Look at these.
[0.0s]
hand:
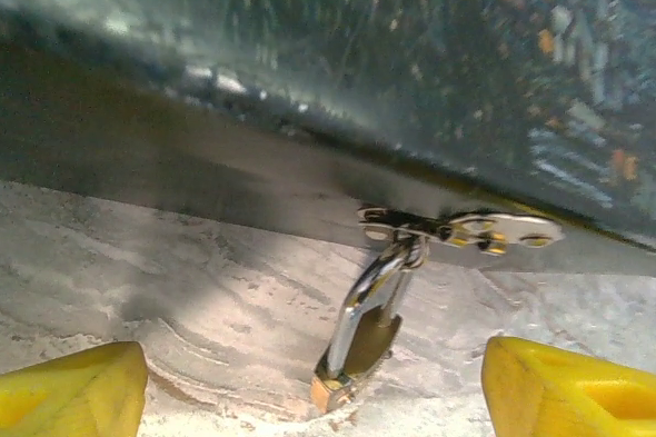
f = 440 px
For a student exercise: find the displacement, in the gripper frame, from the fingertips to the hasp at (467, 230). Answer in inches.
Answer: I'd say 1.0 in right, 1.5 in up and 0.3 in back.
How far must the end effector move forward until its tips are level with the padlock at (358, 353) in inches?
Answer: 0.8 in in the pointing direction.
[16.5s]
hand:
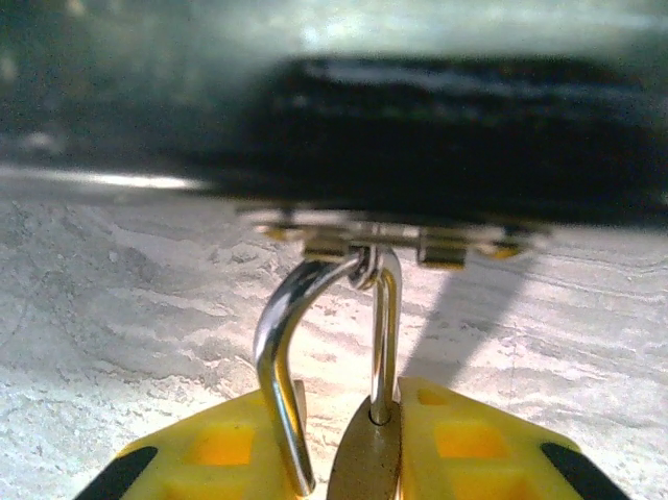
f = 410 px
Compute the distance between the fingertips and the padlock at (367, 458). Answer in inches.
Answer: The gap is 0.6 in.
